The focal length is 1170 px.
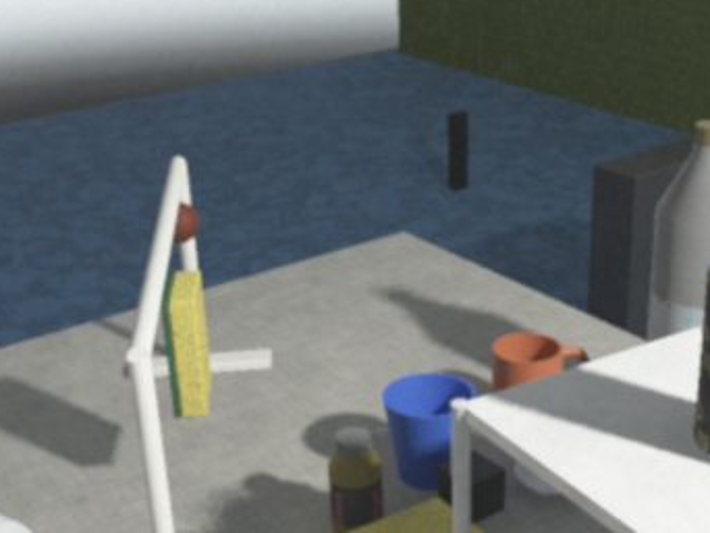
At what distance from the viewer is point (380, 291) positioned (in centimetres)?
150.5

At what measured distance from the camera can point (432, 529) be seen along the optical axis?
967mm

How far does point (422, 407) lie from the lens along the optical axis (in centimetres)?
111.1

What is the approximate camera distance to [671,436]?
2.376 feet

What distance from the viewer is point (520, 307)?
1.438 meters

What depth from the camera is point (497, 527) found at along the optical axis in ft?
3.326

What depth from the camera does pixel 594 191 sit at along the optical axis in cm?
227.2

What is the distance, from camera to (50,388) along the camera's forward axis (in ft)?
4.244
